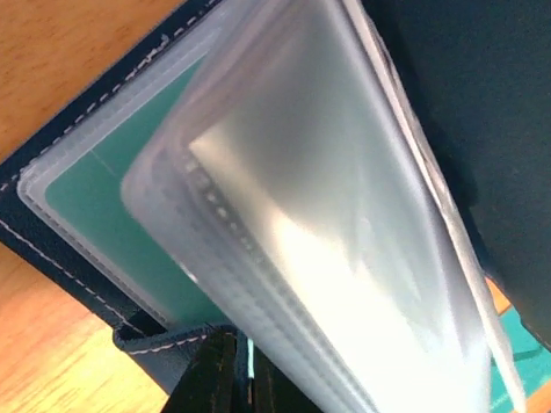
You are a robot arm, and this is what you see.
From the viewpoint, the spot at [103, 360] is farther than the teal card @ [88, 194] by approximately 2.2 cm.
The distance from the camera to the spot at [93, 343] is 10.3 cm.
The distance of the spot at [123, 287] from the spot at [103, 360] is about 2.3 cm.
